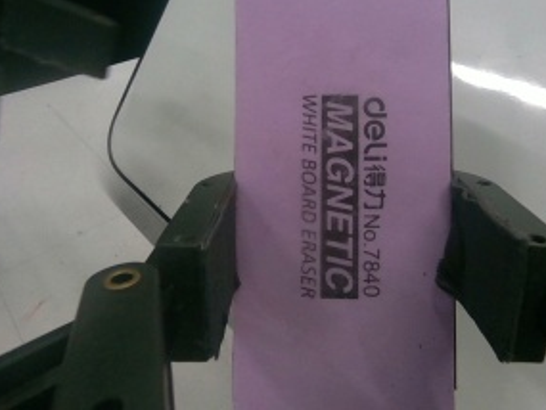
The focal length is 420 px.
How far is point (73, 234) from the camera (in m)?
0.264
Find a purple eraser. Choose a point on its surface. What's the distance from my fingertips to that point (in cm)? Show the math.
Where the fingertips would meet: pixel (336, 204), depth: about 11.2 cm
Purple eraser: pixel (345, 311), depth: about 9.6 cm
Ahead = object depth - fingertip depth = 9.6 - 11.2 = -1.6 cm
Right of the fingertips: about 0.1 cm
Down from the fingertips: about 2.4 cm
Distance = sqrt(ahead^2 + right^2 + down^2) = sqrt((-1.6)^2 + 0.1^2 + 2.4^2) = 2.9 cm
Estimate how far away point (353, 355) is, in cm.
9.5
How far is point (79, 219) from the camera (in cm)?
27.6
